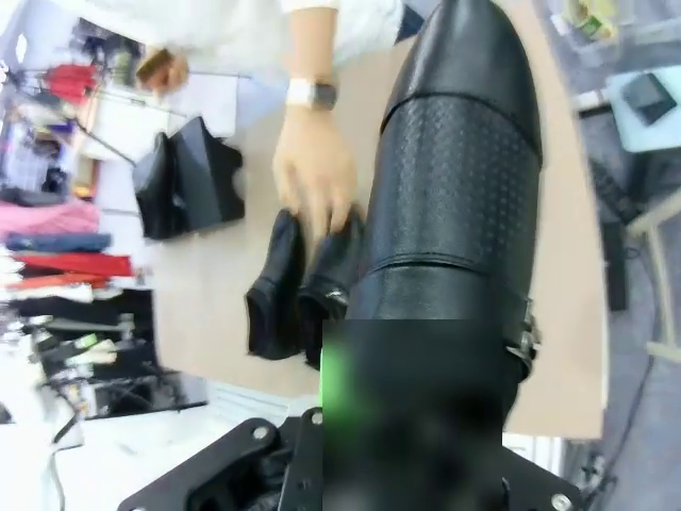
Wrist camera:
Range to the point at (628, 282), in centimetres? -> It's about 95.6 cm away.
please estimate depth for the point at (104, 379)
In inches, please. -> Roughly 104.9 in from the viewpoint.
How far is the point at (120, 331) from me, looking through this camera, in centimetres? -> 203.2 cm.
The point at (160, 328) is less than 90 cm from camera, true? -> No.
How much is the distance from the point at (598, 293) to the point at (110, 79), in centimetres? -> roughly 431.0 cm
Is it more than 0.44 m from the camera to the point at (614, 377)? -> Yes.
